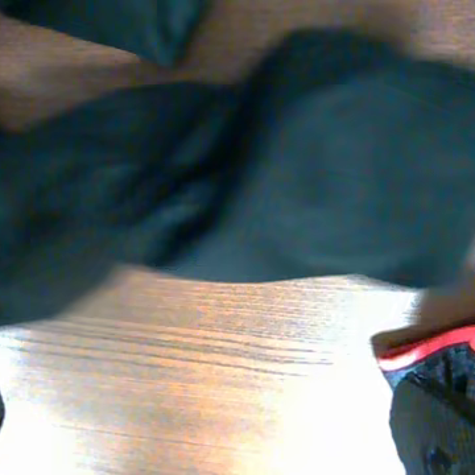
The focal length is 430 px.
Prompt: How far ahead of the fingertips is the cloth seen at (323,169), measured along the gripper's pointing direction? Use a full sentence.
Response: Only counting the approach direction, the cloth seen at (323,169) is forward of the fingertip plane by 183 mm.

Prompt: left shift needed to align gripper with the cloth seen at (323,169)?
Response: nope

